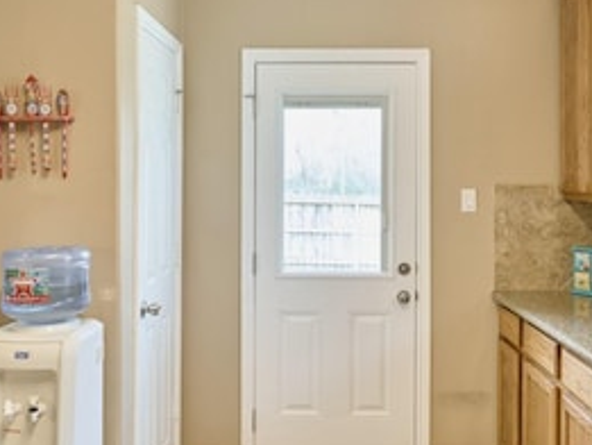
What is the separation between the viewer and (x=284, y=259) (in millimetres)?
3268

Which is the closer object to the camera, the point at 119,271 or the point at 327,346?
the point at 119,271

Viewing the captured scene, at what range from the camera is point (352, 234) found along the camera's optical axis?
10.7 ft

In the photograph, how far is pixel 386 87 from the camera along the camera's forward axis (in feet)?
10.4

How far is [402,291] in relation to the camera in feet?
10.6

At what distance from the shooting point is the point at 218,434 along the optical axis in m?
3.31

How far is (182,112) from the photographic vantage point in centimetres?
318

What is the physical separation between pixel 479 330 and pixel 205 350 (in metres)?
1.38

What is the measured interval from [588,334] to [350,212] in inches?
50.0

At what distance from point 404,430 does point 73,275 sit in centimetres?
190

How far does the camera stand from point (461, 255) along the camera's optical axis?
3.21 meters

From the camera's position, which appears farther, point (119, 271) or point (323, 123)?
point (323, 123)

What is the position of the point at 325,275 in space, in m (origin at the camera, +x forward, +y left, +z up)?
(3.25, -0.15, -0.26)

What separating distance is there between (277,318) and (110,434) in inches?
44.8

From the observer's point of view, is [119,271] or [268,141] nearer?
[119,271]

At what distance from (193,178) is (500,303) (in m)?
1.63

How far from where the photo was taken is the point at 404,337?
326 centimetres

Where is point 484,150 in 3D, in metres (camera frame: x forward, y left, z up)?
(3.19, -0.95, 0.37)

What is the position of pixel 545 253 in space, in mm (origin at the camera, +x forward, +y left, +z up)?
(3197, -1251, -145)

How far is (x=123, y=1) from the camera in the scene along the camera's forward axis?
2263mm

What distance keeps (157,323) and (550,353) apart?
64.5 inches
